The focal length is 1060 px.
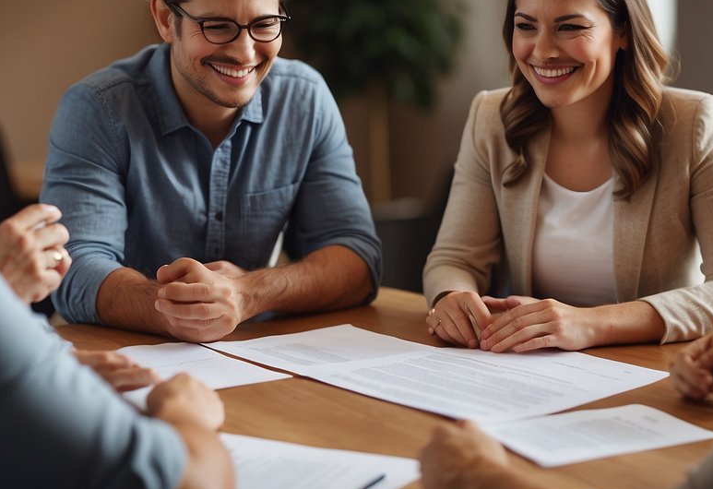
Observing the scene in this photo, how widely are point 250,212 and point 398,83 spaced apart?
3241 millimetres

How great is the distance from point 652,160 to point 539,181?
0.75ft

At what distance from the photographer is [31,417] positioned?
97 cm

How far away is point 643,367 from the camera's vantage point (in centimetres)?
164

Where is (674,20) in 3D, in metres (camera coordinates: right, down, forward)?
(1.41, -0.99, 4.62)

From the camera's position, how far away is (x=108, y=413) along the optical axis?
1.02 meters

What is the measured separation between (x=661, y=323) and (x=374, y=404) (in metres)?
0.58

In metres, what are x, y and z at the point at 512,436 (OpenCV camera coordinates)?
(0.19, 0.24, 1.31)

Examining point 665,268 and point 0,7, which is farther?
point 0,7

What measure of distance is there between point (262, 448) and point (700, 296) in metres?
0.89

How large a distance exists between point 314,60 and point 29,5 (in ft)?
4.75

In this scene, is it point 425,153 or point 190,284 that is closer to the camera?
point 190,284

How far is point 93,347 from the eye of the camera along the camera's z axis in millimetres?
1808

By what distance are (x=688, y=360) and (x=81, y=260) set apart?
1.11m

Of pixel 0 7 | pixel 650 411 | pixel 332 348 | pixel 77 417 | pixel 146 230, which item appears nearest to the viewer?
pixel 77 417

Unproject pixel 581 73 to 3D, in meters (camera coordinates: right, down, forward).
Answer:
(0.44, -0.33, 2.03)

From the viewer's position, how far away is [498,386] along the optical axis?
153 cm

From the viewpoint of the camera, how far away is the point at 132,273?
1.94m

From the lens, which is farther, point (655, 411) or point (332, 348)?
point (332, 348)

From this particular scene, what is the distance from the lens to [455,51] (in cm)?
554

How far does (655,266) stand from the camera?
2.02 metres

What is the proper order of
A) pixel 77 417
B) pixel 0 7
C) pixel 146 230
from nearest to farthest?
pixel 77 417
pixel 146 230
pixel 0 7

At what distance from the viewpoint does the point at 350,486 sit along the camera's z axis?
1.19 meters
